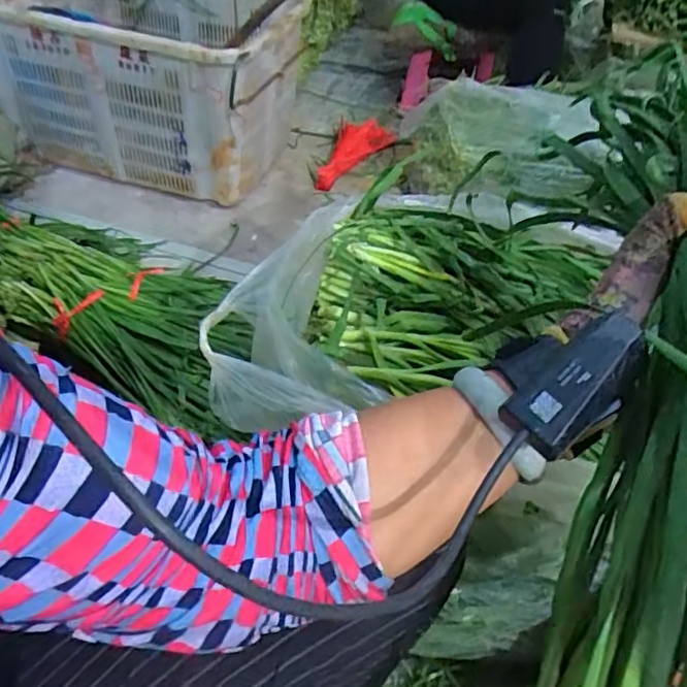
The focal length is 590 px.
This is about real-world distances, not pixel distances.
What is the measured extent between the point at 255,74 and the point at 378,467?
38.77 inches

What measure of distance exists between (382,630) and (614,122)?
37.2cm

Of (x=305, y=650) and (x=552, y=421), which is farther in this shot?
(x=305, y=650)

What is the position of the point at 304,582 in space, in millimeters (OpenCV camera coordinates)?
(-18, 111, 273)

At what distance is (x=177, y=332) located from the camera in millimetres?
838

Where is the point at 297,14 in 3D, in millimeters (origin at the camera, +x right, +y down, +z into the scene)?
(-93, -668, 1190)

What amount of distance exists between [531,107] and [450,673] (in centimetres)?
96.5

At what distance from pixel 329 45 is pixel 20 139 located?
93.7cm

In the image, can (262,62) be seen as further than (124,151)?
No

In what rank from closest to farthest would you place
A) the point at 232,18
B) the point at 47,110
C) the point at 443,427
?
the point at 443,427, the point at 47,110, the point at 232,18

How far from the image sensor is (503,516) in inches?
17.58

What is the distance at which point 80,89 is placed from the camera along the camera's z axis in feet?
4.312

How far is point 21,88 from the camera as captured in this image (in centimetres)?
132.0

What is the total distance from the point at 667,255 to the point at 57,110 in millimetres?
1368

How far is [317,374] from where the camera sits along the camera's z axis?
0.427 metres

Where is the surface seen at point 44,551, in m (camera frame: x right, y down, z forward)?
(-0.105, 0.073, 0.206)

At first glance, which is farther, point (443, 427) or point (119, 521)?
point (443, 427)

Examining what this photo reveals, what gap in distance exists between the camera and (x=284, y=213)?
4.244 ft

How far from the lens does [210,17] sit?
5.563ft

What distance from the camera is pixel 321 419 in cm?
30.3

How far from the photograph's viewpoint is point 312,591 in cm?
27.5

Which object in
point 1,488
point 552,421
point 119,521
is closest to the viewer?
point 1,488

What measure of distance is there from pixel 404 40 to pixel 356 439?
4.873 ft
